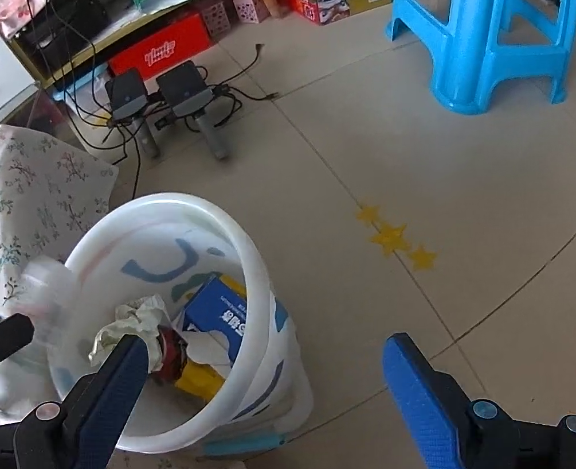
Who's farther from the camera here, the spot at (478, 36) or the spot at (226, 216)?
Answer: The spot at (478, 36) is the more distant one.
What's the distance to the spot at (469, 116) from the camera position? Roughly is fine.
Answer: About 0.63 metres from the camera.
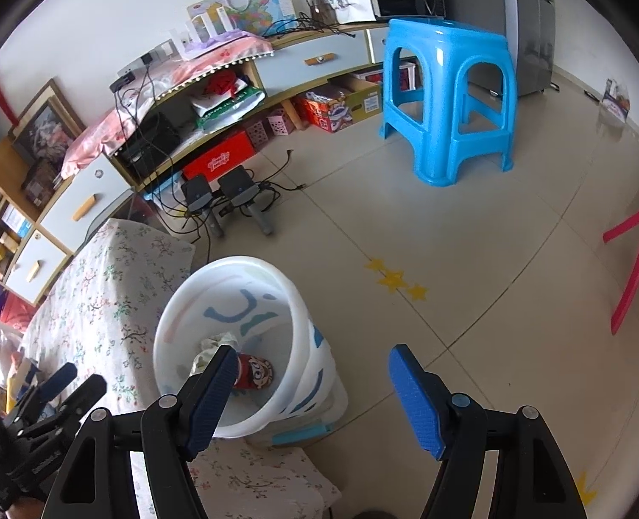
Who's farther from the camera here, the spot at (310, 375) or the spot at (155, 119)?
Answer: The spot at (155, 119) is the more distant one.
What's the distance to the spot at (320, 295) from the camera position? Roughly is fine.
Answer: About 0.58 metres from the camera.
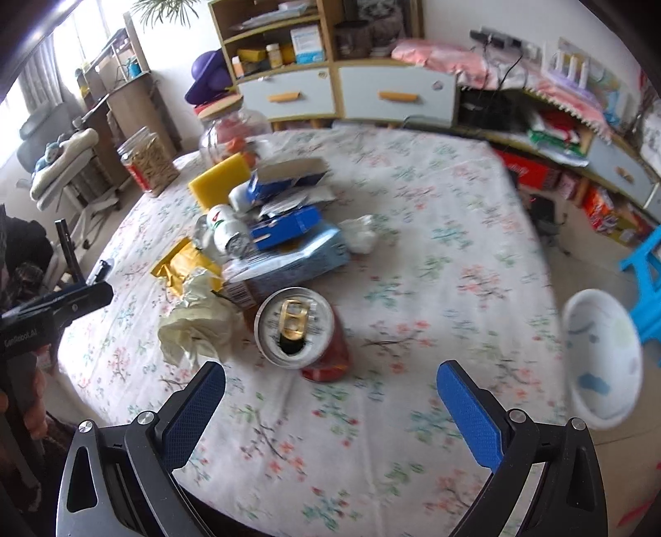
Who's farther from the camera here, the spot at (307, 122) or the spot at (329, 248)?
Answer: The spot at (307, 122) is the more distant one.
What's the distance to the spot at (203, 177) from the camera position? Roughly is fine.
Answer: About 0.29 metres from the camera.
